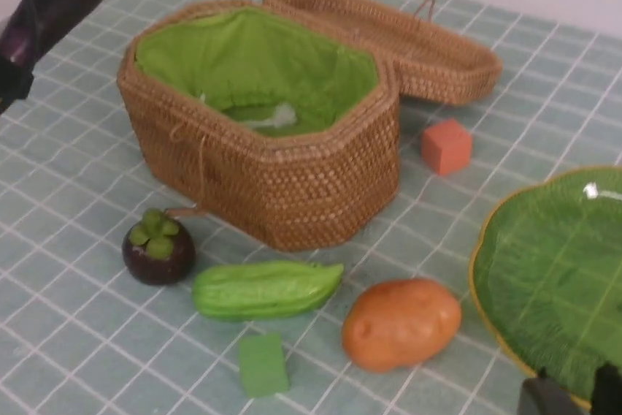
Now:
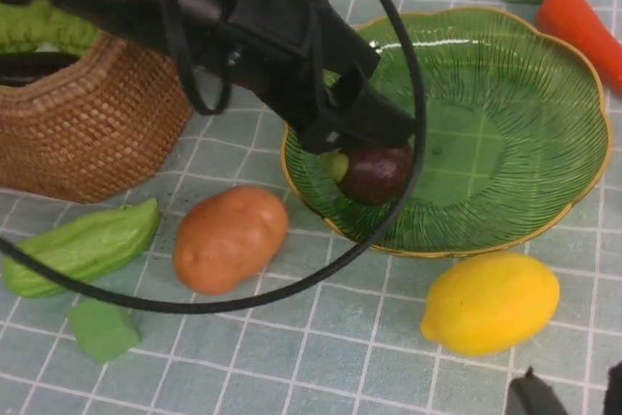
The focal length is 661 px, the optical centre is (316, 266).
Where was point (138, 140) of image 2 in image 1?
[343, 209]
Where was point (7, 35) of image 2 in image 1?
[256, 86]
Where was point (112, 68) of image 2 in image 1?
[350, 143]
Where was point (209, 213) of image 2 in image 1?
[391, 296]
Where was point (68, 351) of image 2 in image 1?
[223, 375]
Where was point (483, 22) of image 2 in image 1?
out of view
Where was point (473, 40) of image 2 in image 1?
out of view
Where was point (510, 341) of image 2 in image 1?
out of view
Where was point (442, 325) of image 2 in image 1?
out of view
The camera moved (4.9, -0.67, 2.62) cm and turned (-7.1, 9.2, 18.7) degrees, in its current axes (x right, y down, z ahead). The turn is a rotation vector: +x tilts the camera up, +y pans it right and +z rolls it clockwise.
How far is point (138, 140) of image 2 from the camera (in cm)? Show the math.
Same point in image 1: (343, 209)
Lens distortion: small
Corrected for the turn = (343, 209) rotated by (7.1, -9.2, -18.7) degrees = (204, 137)
Shift in x = 204 − 138 = 66 px
Pixels from centre = 204 − 316 = -112 px
Depth = (focal length × move right − pixels from centre × move ahead) ÷ shift = (661 × 4.9 − (-112) × 2.62) ÷ 66 = (3238.9 − (-293.44)) ÷ 66 = 3532.34 ÷ 66 = 53.5 cm
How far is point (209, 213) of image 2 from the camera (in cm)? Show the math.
Same point in image 1: (391, 296)
Lens distortion: small
Corrected for the turn = (391, 296) rotated by (7.1, -9.2, -18.7) degrees = (279, 207)
Shift in x = 279 − 209 = 70 px
Pixels from centre = 279 − 316 = -37 px
Depth = (focal length × move right − pixels from centre × move ahead) ÷ shift = (661 × 4.9 − (-37) × 2.62) ÷ 70 = (3238.9 − (-96.94)) ÷ 70 = 3335.84 ÷ 70 = 47.7 cm
